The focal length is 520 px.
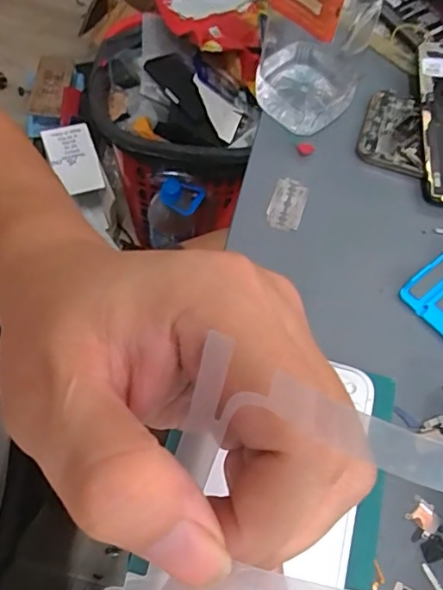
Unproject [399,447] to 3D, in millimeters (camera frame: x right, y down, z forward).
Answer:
(93, 81, 260)

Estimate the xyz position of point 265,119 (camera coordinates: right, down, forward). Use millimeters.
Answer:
(31, -120, 386)

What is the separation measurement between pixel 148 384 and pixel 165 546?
1.58 inches

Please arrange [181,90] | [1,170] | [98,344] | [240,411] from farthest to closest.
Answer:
[181,90]
[1,170]
[98,344]
[240,411]

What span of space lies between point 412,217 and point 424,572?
218mm

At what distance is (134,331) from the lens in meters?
0.129

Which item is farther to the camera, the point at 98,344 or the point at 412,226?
the point at 412,226

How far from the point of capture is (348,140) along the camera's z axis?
0.383 metres

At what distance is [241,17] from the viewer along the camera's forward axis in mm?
976

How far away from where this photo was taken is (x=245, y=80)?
953mm

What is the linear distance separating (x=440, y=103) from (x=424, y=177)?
0.193ft

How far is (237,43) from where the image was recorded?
917 mm

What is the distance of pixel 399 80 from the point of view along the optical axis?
16.01 inches

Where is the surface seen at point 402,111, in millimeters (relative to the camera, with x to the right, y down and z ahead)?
(130, -127, 388)

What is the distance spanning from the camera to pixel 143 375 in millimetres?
130

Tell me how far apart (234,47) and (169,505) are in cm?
92.0

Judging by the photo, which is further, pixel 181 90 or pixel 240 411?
pixel 181 90

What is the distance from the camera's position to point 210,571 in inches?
4.32

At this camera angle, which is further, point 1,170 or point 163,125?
point 163,125

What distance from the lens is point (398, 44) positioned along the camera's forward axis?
0.430 m

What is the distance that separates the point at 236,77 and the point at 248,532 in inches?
37.35

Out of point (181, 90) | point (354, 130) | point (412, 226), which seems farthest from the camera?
point (181, 90)

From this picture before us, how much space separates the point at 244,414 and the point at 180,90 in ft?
2.864
